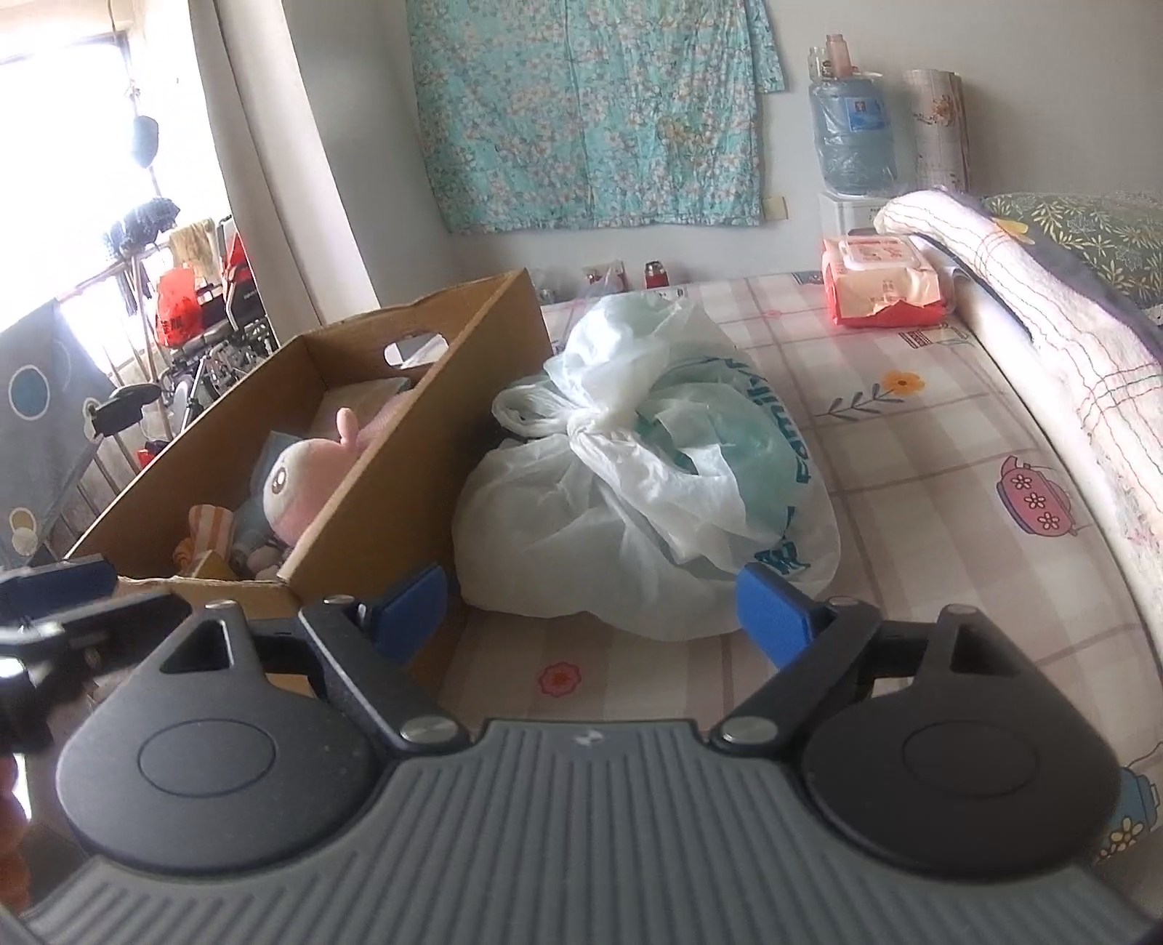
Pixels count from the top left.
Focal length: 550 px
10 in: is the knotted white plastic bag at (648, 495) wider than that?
no
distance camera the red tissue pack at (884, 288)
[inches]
17.6
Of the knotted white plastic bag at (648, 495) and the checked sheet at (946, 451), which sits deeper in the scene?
checked sheet
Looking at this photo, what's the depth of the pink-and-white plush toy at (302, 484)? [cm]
34.7
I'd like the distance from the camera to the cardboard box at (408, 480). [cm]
26.1
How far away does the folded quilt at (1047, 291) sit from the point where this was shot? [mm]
314
